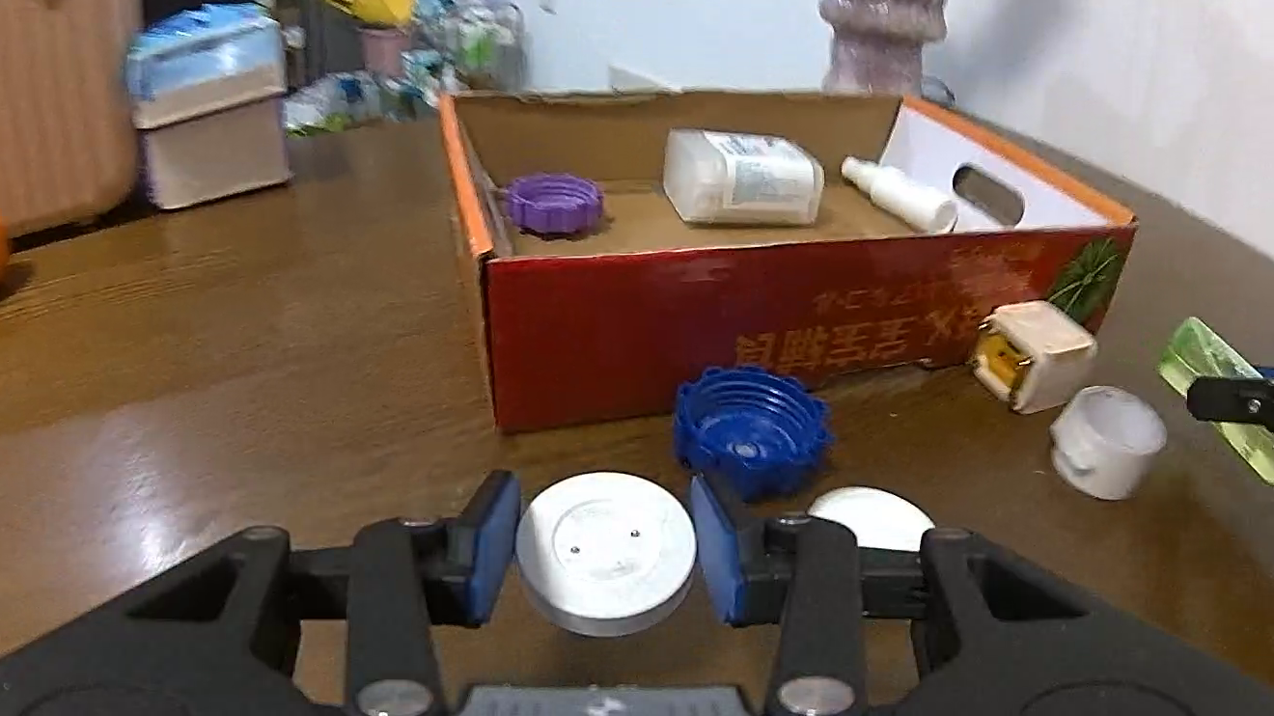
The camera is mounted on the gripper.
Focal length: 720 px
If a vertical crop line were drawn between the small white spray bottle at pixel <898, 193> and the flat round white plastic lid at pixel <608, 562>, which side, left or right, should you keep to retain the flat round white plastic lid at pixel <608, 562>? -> Left.
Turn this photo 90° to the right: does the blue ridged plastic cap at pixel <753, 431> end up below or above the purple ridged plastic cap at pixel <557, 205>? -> Below.
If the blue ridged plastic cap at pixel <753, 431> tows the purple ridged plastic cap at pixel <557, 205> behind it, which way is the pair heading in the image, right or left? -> Right.
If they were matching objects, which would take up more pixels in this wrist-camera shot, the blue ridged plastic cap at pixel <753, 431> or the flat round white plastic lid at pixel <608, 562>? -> The flat round white plastic lid.
